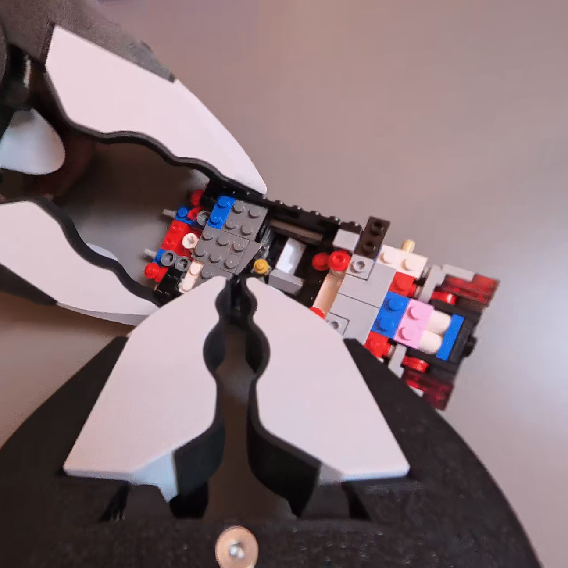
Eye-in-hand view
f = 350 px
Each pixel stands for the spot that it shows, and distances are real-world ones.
> Measure the spot at (343, 303) to the spot at (345, 35), straight line. Tell me briefly.
Around 148 millimetres, point to point.
> Give an estimate of the distance between the spot at (506, 16) and the spot at (223, 162). Tell me briefly.
It's about 148 millimetres.
> Is the spot at (506, 16) or the spot at (223, 162) the nearer one? Tell me briefly.
The nearer one is the spot at (223, 162).
